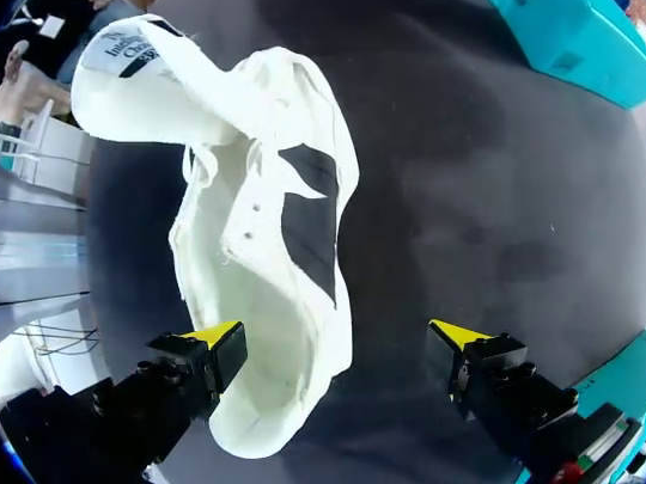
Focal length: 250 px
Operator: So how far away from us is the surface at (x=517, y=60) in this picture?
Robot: ~17.5 centimeters
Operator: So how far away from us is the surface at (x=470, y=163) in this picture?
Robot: ~18.9 centimeters
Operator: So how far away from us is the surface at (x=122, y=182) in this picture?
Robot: ~24.5 centimeters
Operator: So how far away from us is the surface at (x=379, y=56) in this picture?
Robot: ~20.2 centimeters
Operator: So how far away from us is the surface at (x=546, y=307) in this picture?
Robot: ~17.4 centimeters
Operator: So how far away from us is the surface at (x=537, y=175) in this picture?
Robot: ~17.7 centimeters
